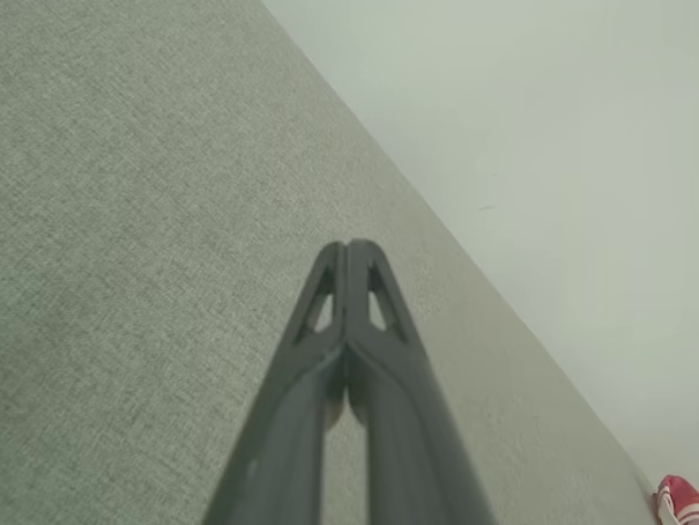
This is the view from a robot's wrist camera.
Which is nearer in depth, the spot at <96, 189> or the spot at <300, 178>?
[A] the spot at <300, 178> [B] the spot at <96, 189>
[B] the spot at <96, 189>

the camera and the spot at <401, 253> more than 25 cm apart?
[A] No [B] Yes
[B] Yes

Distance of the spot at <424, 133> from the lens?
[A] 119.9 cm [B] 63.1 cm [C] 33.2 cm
[B] 63.1 cm

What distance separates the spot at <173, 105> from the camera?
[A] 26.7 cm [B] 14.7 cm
[A] 26.7 cm

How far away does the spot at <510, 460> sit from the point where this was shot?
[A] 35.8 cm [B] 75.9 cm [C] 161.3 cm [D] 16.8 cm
[A] 35.8 cm

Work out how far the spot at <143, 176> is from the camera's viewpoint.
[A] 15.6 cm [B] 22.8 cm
[B] 22.8 cm

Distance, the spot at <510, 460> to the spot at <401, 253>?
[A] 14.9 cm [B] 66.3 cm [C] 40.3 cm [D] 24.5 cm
[A] 14.9 cm

